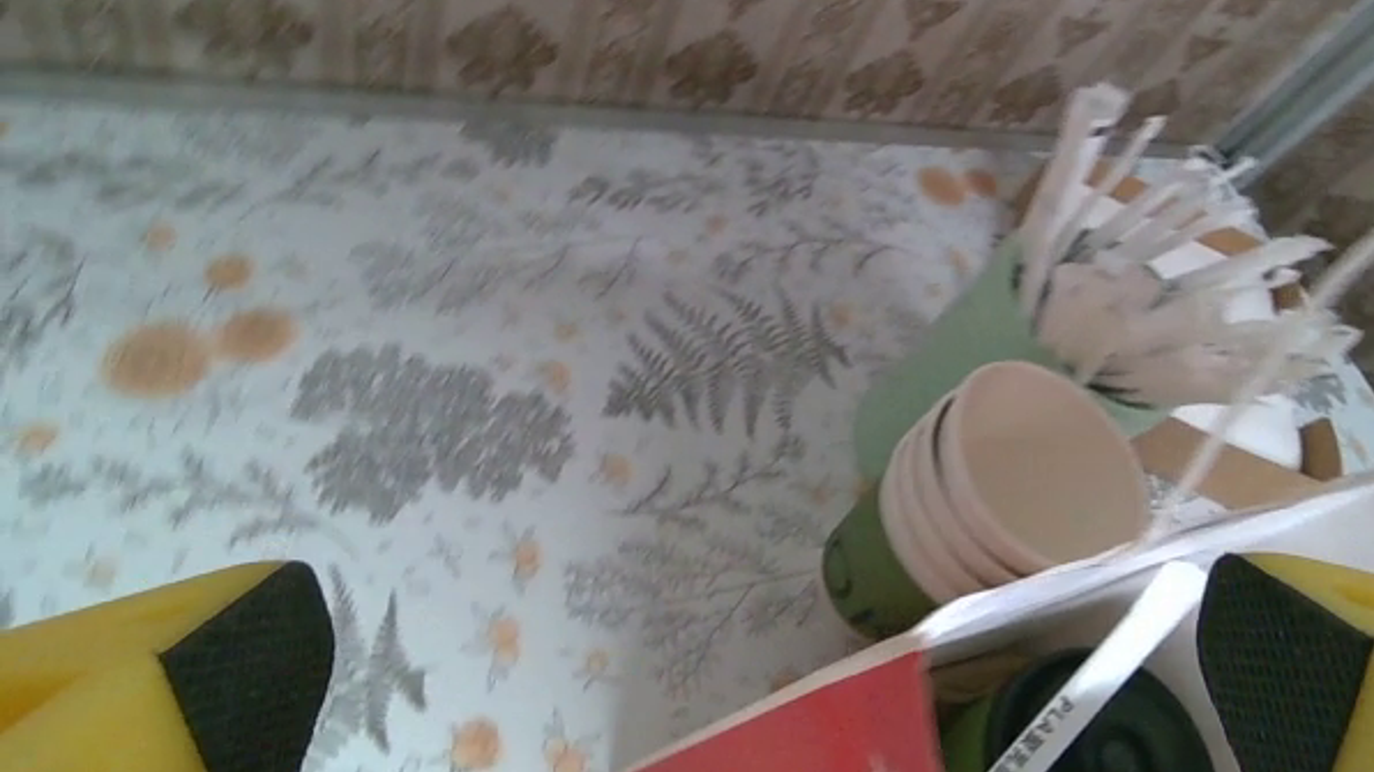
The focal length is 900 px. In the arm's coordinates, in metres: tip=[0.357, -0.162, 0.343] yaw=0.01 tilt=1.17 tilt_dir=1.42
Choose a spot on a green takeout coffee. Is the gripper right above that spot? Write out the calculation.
Green takeout coffee: at (867, 574)
Spot straight below the gripper: below the picture
Gap right in the picture ≈ 0.152 m
Gap up in the picture ≈ 0.115 m
Picture right, in the arm's axes = (cos(yaw), sin(yaw)) = (cos(0.01), sin(0.01)) = (1.000, 0.010)
Picture up, in the arm's axes = (-sin(yaw), cos(yaw)) = (-0.010, 1.000)
Move = gap right · picture right + gap up · picture up = 0.152 · (1.000, 0.010) + 0.115 · (-0.010, 1.000) = (0.151, 0.117) m
Target = tip + move = (0.357, -0.162) + (0.151, 0.117) = (0.508, -0.045) m
Length of the move = √(0.151² + 0.117²) = 0.191 m
Lined up (within 0.02 m)? 0.191 ≥ 0.02, so no
